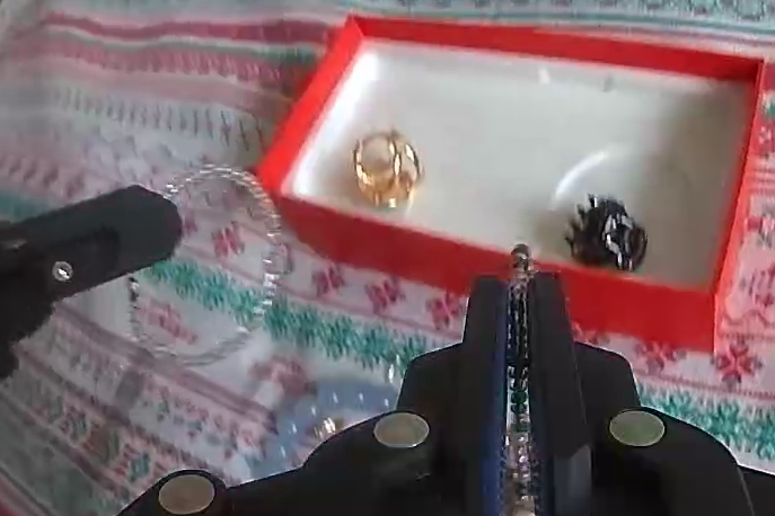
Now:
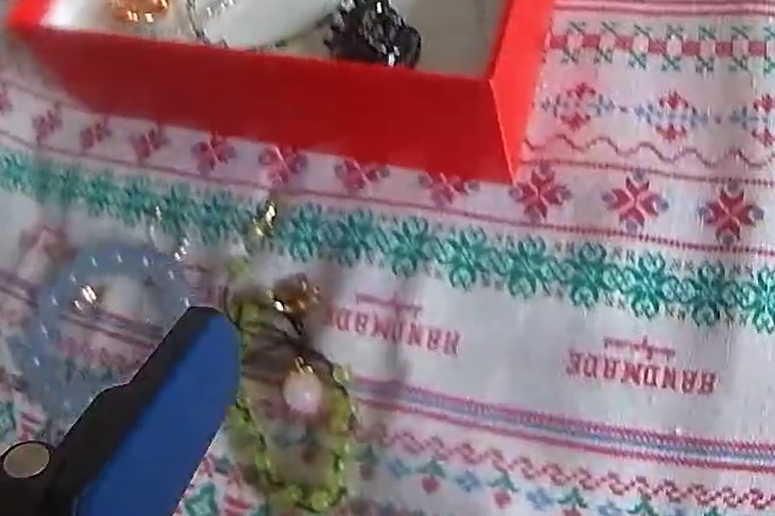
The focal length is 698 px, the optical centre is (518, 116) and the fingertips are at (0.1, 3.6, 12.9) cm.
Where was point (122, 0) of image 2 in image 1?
[372, 187]
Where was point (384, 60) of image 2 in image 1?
[618, 261]
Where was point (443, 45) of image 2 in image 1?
[665, 244]
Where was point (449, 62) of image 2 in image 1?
[676, 270]
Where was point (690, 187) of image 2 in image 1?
out of view
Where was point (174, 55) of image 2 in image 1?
[423, 240]
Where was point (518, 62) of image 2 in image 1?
[729, 261]
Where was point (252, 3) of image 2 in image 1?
[490, 191]
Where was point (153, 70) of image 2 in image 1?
[404, 249]
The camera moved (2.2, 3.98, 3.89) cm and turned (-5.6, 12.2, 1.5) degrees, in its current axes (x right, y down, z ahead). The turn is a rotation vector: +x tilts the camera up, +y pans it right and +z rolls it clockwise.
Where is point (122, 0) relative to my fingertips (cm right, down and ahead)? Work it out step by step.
Match in image 1: (372, 187)
Lens distortion: too large to triangulate
Depth ~ 20.6 cm
Right of the camera ~ -13.4 cm
Down from the camera ~ -3.9 cm
From the fingertips = (right, down, depth) - fingertips = (-13.4, -3.9, 20.6) - (0.1, 3.6, 12.9) = (-13.5, -7.5, 7.7) cm
Between the fingers? no
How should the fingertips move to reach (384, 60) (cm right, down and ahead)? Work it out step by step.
Match in image 1: (618, 261)
Lens distortion: small
Corrected for the turn = (618, 261) rotated by (5.6, -12.2, -1.5) degrees = (471, 189)
Disparity in y = 189 - 60 = 129 px
Pixels from centre = 189 - 116 = 73 px
Depth = (focal length * move down - pixels from centre * move ahead) / disparity = (698 * 3.98 - 73 * 3.89) / 129 = (2778.04 - 283.97) / 129 = 2494.07 / 129 = 19.3 cm
Right of the camera = (x - centre x) * depth / focal length = (384 - 518) * 19.3 / 698 = -3.7 cm
Down from the camera = (y - centre y) * depth / focal length = (60 - 116) * 19.3 / 698 = -1.5 cm
From the fingertips = (right, down, depth) - fingertips = (-3.7, -1.5, 19.3) - (0.1, 3.6, 12.9) = (-3.8, -5.1, 6.4) cm
Between the fingers? no
